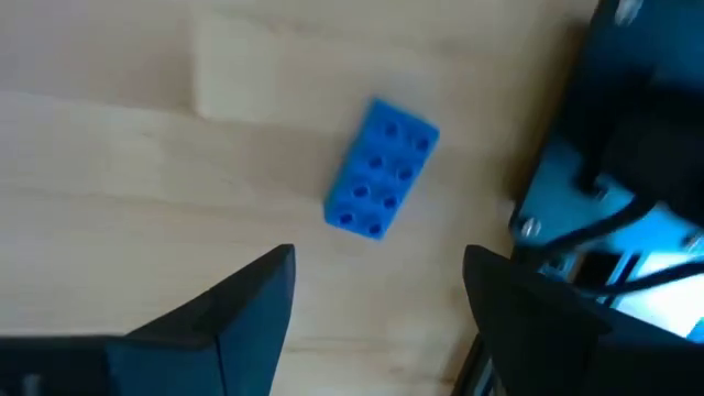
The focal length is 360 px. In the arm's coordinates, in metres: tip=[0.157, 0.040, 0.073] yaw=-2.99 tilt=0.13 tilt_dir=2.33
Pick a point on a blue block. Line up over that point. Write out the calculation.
Blue block: at (381, 168)
Where the gripper would land: (361, 161)
Offset right in the image ≈ 0.010 m
Offset up in the image ≈ -0.003 m
Image right, in the arm's axes = (cos(yaw), sin(yaw)) = (cos(-2.99), sin(-2.99)) = (-0.989, -0.151)
Image up, in the arm's axes = (-sin(yaw), cos(yaw)) = (0.151, -0.989)
Move = offset right × image right + offset up × image up = 0.010 × (-0.989, -0.151) + (-0.003) × (0.151, -0.989) = (-0.010, 0.001) m
Target = tip + move = (0.157, 0.040) + (-0.010, 0.001) = (0.147, 0.041) m
Distance to move = √((-0.010)² + 0.001²) = 0.010 m
Lined up before moving (within 0.02 m)? 0.010 < 0.02, so yes
